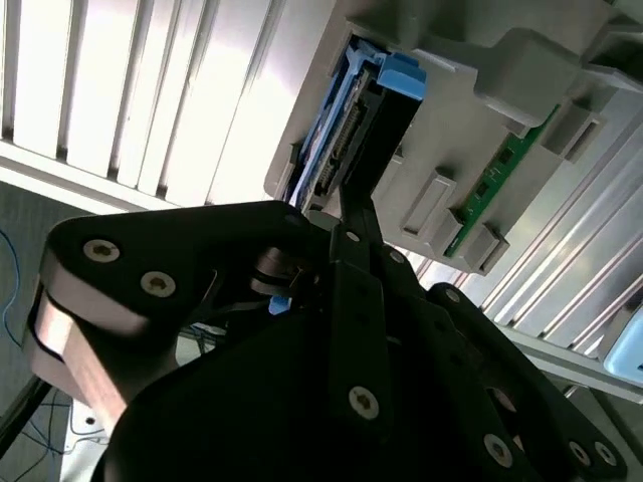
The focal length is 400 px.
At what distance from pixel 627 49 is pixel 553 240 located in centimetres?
15.6

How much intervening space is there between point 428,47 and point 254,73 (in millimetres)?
120

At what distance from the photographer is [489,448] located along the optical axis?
6.7cm

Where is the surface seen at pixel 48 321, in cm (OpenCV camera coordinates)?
(-5.3, 1.6, 7.7)

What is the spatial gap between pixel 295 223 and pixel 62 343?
6.4cm

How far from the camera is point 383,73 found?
0.425ft

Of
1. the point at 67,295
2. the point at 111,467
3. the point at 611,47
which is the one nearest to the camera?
the point at 111,467

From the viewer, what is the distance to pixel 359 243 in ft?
0.409

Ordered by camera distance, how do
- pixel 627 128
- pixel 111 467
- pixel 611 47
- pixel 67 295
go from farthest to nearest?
pixel 627 128 → pixel 611 47 → pixel 67 295 → pixel 111 467

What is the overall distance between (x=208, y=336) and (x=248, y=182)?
105.1cm

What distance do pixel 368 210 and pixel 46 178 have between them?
0.301 metres

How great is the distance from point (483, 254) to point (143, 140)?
0.287m

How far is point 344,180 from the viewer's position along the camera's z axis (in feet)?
0.518

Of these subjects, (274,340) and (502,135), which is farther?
(502,135)

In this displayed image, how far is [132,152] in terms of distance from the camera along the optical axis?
0.311 meters

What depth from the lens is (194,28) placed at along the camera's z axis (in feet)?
0.879

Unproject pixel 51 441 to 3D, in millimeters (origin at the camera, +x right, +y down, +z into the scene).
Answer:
(-1206, 909, 1764)

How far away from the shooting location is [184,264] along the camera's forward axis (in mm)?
82

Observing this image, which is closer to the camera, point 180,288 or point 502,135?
point 180,288

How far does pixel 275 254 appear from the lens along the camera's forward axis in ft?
0.354

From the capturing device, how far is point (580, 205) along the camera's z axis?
13.15 inches

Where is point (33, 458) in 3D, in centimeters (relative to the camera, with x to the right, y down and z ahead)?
(-130.7, 100.1, 179.4)
